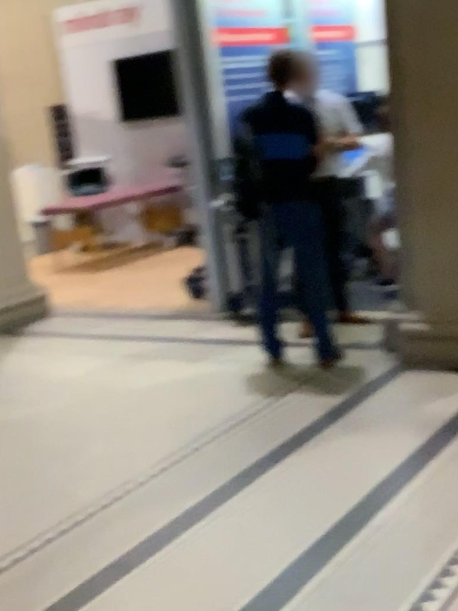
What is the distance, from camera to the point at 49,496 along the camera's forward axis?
3.90m

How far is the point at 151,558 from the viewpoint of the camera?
10.7 feet

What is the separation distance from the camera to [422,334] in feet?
16.3

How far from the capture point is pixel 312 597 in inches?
113

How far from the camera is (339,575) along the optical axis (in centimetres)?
299

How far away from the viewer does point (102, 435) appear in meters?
4.62

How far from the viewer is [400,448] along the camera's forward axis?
4.02m
